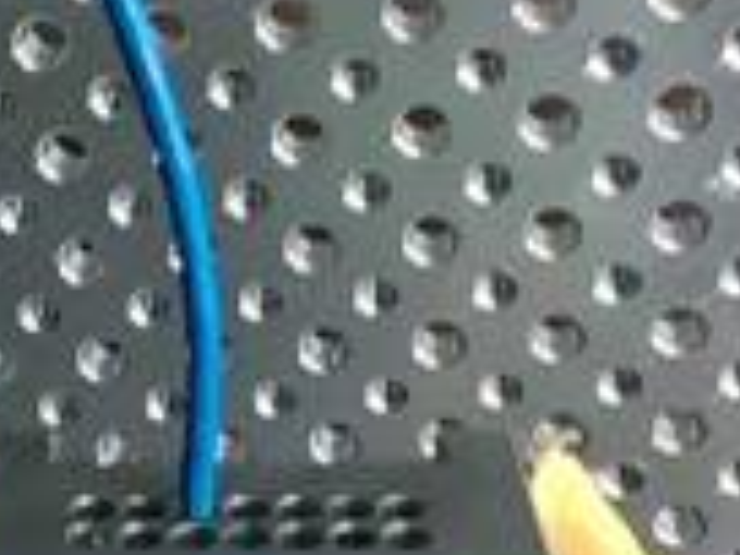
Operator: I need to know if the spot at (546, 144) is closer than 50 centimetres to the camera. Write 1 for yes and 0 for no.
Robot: 1
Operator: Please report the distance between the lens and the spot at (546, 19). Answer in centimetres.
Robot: About 25.8 centimetres.
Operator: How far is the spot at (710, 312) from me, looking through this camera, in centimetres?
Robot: About 28.1 centimetres.
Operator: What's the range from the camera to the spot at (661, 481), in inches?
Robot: About 11.7 inches.
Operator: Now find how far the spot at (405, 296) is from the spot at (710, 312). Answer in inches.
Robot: About 2.0 inches.
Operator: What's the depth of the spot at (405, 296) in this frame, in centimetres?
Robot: About 28.1 centimetres.
